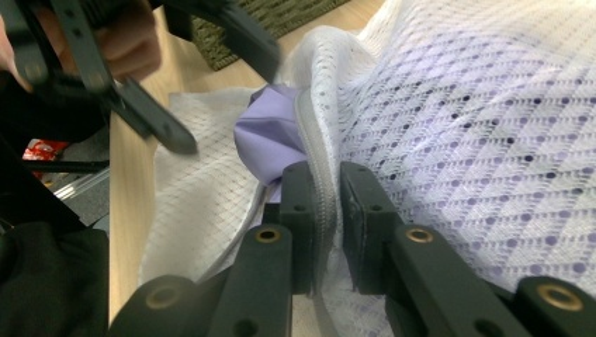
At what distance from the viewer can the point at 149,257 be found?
185 millimetres

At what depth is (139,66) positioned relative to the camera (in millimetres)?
199

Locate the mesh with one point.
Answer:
[492, 106]

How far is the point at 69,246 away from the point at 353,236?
0.306 meters

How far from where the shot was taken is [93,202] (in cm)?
128.8

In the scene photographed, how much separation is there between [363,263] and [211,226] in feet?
0.446

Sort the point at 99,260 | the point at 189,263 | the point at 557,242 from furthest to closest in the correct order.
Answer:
the point at 99,260, the point at 189,263, the point at 557,242

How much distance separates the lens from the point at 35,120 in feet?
3.598

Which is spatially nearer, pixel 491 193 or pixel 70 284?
pixel 491 193

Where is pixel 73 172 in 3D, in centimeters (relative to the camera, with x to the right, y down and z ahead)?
(-97.9, 1.7, 132.7)

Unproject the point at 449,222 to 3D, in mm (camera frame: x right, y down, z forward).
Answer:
(51, 18, 103)

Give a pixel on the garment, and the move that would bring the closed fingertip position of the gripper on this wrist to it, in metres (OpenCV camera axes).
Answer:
(271, 129), offset (-0.020, -0.024, 0.025)

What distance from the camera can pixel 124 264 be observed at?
0.202 metres

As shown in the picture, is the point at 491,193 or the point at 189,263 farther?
the point at 189,263

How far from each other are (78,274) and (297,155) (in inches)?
9.22

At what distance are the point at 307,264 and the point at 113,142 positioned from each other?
286 millimetres

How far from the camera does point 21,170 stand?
379 millimetres

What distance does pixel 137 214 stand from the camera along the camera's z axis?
226 millimetres

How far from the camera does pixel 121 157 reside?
27.2 centimetres
